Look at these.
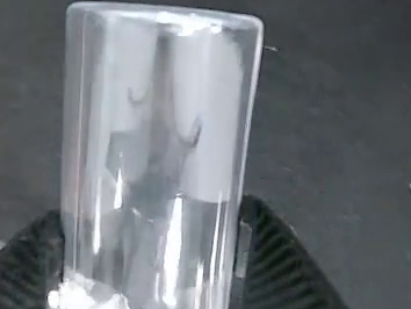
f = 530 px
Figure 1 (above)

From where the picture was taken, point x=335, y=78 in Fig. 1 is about 174 mm away.
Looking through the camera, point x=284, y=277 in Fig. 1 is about 108 mm away.
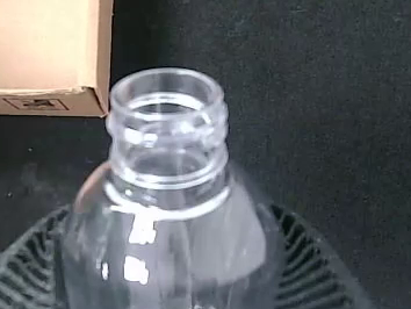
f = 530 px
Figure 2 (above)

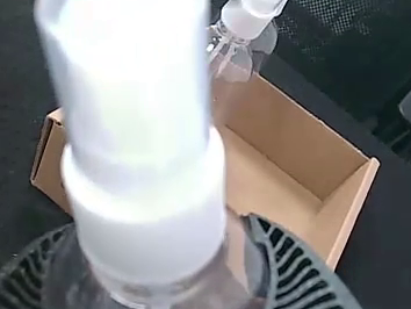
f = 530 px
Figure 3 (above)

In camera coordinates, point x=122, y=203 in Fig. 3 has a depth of 81 mm.
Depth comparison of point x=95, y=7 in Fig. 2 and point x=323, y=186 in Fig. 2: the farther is point x=323, y=186 in Fig. 2.
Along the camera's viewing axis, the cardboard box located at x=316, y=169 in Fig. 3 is 383 mm out.
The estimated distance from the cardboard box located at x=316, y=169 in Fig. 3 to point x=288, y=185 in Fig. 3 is 23 mm.
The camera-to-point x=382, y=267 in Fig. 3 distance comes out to 361 mm.
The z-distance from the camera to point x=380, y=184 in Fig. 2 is 254 mm.
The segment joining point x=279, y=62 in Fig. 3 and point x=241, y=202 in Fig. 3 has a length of 180 mm.
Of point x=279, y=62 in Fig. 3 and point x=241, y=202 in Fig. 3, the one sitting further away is point x=279, y=62 in Fig. 3.
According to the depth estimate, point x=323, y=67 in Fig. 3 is 702 mm from the camera.
